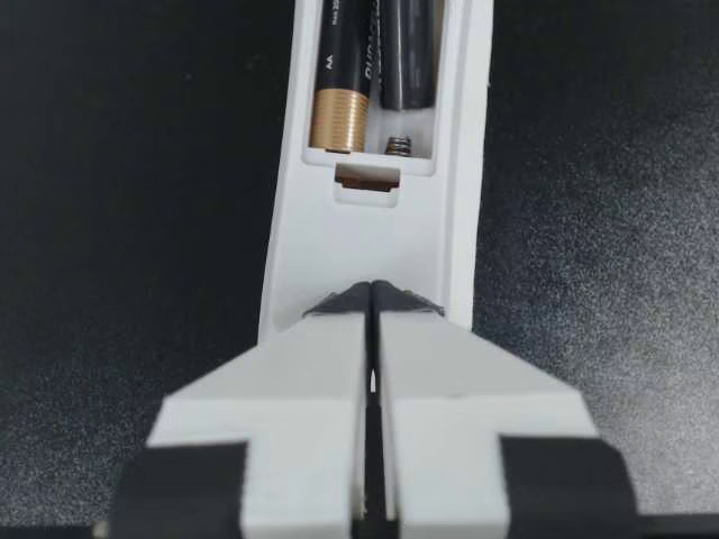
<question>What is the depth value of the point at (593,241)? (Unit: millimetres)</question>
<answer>201</answer>
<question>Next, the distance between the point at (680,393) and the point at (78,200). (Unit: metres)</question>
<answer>0.175</answer>
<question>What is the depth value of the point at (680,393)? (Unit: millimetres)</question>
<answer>198</answer>
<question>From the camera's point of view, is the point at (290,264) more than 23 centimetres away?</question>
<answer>No</answer>
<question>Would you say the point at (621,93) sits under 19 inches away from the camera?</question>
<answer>Yes</answer>
